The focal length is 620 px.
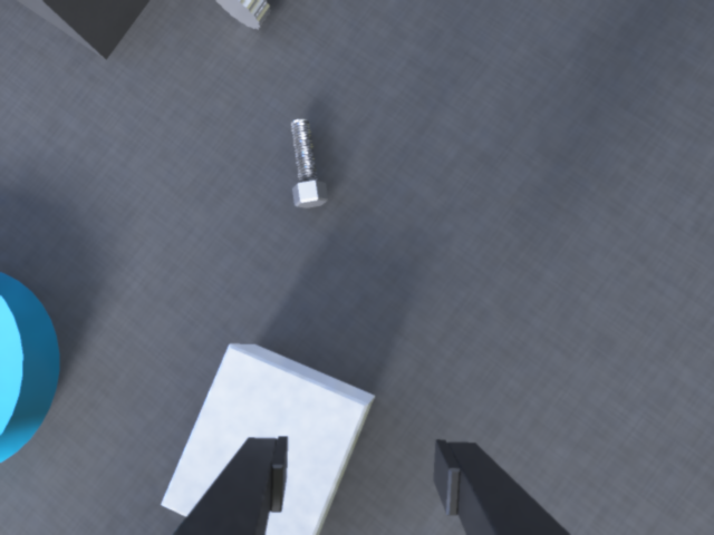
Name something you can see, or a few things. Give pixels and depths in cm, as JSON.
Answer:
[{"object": "block", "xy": [273, 409], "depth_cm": 16.3}, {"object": "bolt", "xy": [306, 168], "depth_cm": 19.3}]

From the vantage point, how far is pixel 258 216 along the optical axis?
19.9cm

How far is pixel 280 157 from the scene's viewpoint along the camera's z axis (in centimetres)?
20.1

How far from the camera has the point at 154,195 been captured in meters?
0.20

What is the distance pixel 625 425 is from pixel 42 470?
0.589 ft

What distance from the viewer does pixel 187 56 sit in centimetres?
20.9

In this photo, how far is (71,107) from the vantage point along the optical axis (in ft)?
0.69

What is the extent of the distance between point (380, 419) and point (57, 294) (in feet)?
0.37

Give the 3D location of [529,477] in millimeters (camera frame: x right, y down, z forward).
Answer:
(51, 62, 182)

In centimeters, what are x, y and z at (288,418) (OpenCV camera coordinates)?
(-1.8, 4.0, 16.2)

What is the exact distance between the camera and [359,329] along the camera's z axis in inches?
7.55

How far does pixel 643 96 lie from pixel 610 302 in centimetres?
6.6

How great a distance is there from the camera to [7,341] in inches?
7.16

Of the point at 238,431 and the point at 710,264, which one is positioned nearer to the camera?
the point at 238,431

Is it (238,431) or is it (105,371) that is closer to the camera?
(238,431)

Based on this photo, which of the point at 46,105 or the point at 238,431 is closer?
the point at 238,431

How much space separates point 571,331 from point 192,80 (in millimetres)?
147

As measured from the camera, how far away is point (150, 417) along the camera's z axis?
19.4 centimetres
